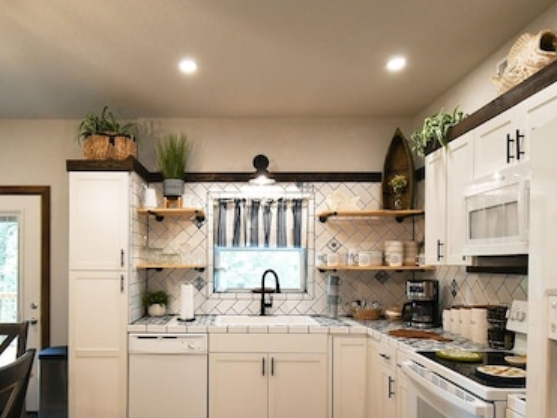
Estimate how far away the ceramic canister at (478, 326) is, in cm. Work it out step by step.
Endpoints: (478, 306), (478, 344)
True span ≈ 23.9 cm
Span in the image = 344 − 306 = 38 px
Focal length ≈ 400 px
Distance from the camera = focal length × true span ÷ span in the image = 400 × 23.9 ÷ 38 = 251.6 cm
